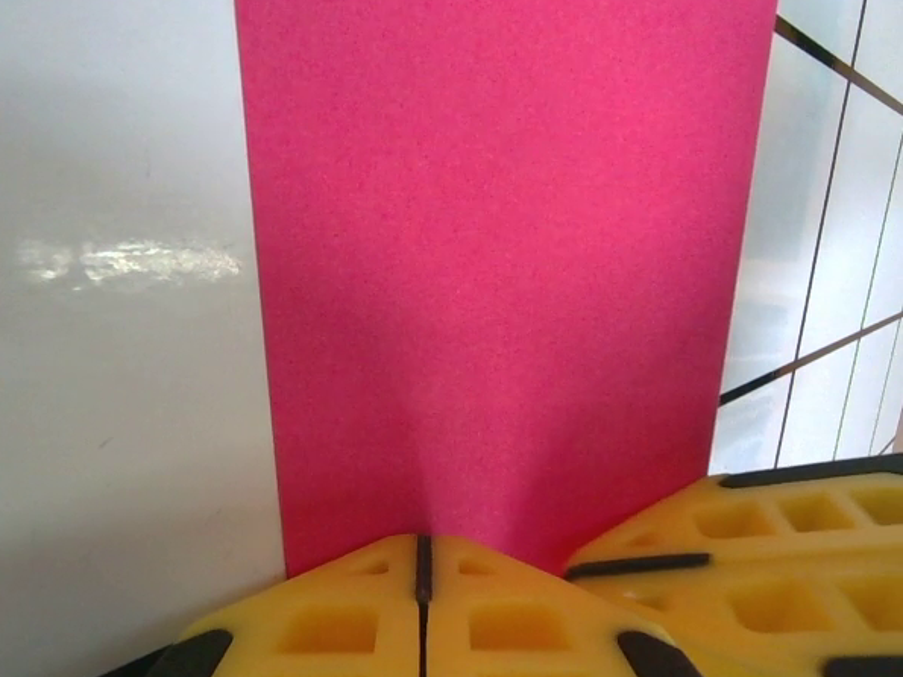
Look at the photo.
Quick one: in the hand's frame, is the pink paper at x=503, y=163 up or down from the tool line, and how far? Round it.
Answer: Target offset 6 cm up.
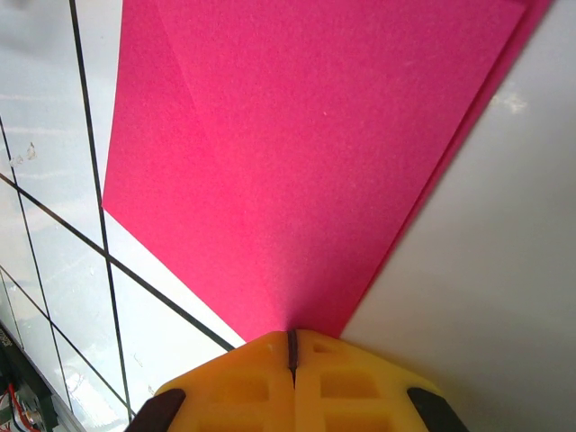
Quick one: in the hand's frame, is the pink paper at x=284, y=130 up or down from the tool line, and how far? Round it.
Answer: Target offset 6 cm up.
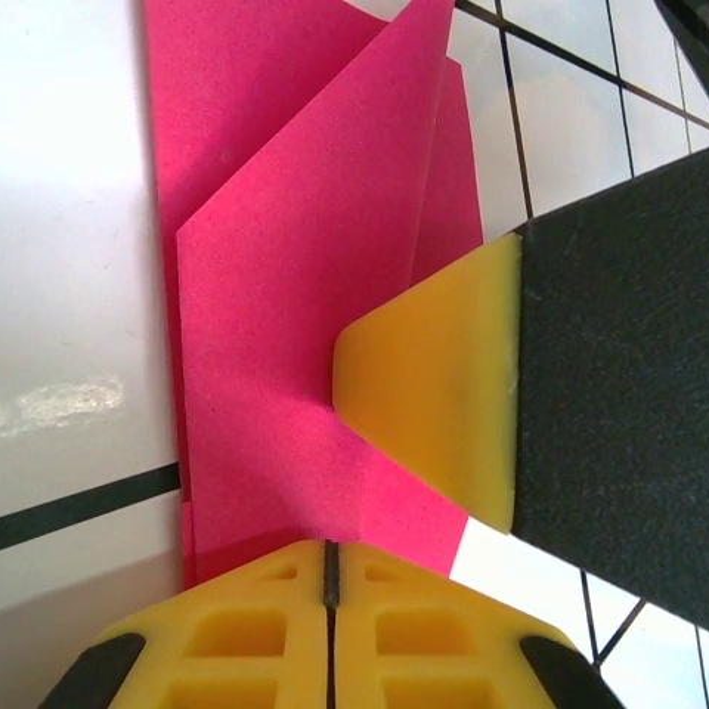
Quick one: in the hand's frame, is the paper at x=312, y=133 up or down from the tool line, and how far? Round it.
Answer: Target offset 6 cm up.
